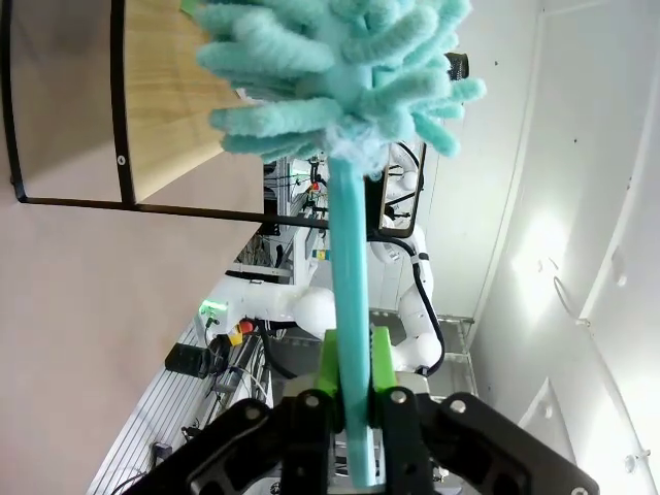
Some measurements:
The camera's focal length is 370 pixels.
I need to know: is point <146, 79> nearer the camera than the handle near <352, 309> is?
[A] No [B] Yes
[A] No
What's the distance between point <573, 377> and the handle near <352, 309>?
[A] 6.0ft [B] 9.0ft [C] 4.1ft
[B] 9.0ft
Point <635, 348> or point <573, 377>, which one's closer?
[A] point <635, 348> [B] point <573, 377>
[A] point <635, 348>
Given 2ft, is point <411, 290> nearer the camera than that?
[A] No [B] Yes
[A] No
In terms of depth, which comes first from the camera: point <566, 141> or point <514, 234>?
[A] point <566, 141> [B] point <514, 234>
[A] point <566, 141>
